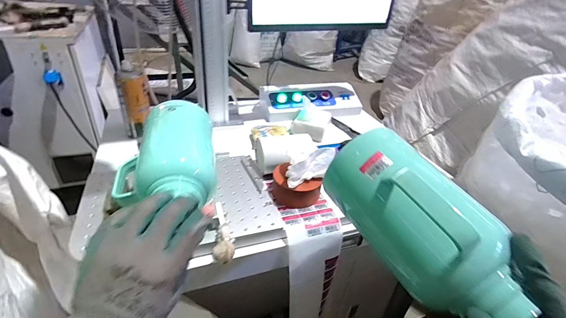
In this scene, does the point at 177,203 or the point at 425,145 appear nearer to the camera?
the point at 177,203

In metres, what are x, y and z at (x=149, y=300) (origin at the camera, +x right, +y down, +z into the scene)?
(-0.115, 0.122, 0.258)

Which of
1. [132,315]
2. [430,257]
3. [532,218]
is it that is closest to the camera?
[132,315]

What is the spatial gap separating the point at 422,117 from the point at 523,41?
0.336 m

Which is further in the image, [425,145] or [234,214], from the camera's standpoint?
[425,145]

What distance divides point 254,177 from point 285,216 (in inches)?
4.62

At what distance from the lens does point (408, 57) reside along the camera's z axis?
2.438 meters

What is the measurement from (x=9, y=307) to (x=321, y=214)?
633mm

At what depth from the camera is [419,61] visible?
7.789 ft

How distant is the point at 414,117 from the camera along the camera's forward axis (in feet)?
3.478

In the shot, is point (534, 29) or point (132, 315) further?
point (534, 29)

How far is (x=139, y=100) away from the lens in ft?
2.268

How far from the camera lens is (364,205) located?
37.9 cm

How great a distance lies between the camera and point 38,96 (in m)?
1.069

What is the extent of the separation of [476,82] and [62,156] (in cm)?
150.6

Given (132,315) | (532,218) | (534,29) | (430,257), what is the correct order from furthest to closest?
(534,29)
(532,218)
(430,257)
(132,315)

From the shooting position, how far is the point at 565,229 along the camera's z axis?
1.514 feet

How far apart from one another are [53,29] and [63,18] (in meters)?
0.082

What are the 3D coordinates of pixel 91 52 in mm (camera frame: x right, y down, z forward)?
(-878, -492, 1376)

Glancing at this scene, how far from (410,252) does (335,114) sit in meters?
0.660

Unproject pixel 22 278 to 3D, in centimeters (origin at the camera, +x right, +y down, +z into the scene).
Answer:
(-64.7, 29.7, 74.4)

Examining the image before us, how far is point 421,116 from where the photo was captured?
1.046 metres

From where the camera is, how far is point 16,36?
0.987 meters
